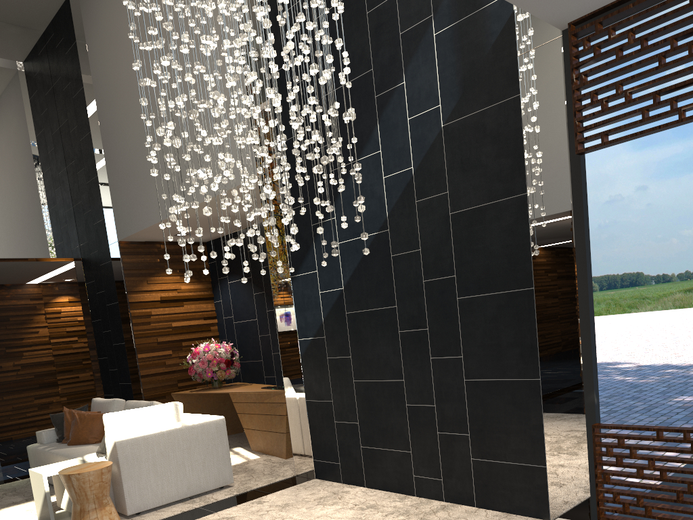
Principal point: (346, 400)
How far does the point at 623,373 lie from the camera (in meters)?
3.23

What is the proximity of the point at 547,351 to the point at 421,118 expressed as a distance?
1.78 m

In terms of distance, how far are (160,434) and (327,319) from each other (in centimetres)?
173

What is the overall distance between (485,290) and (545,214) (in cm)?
59

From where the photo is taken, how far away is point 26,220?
8125 mm

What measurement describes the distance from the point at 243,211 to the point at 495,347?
405 cm

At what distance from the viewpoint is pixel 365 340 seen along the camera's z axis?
4.65 m

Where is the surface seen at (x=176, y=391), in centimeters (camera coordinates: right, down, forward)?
(-239, -12, 820)

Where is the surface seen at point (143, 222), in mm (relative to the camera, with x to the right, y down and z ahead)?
(-2441, -2141, 7028)

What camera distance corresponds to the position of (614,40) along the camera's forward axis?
290 centimetres

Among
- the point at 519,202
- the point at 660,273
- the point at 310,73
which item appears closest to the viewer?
the point at 660,273

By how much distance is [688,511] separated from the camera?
3.01 metres

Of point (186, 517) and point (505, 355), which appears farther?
point (186, 517)

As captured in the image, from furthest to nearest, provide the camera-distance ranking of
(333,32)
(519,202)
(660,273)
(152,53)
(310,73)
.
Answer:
(152,53) → (333,32) → (310,73) → (519,202) → (660,273)

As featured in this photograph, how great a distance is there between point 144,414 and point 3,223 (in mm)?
4781

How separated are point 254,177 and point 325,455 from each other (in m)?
2.84

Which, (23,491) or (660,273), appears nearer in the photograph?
(660,273)

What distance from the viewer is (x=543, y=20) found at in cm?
297

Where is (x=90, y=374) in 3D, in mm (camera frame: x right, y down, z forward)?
(-5079, -519, 11572)

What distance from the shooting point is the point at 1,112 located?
7.90 m

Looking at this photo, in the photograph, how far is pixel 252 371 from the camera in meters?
8.17

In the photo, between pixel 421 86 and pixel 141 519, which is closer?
pixel 421 86

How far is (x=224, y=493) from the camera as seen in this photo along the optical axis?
208 inches
